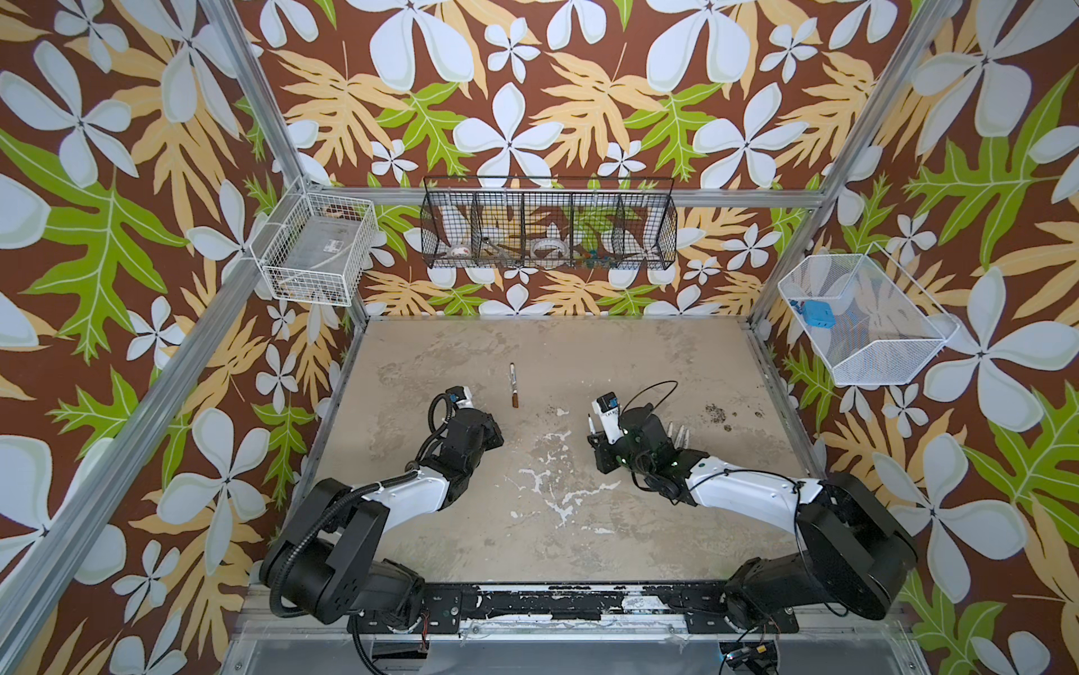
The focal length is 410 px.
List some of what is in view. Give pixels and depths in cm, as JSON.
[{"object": "black base rail", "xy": [646, 608], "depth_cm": 76.7}, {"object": "white wire basket", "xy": [317, 250], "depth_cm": 86.9}, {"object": "white mesh basket", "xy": [886, 331], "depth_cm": 78.7}, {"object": "black wire basket", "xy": [524, 221], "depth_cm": 98.3}, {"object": "blue object in basket", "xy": [817, 313], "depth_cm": 87.3}]
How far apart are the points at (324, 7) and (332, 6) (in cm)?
1.5
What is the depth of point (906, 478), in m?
0.74
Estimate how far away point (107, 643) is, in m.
0.51
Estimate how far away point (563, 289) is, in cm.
118.0
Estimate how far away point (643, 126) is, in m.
0.84
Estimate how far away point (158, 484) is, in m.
0.59
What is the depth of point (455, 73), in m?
0.77
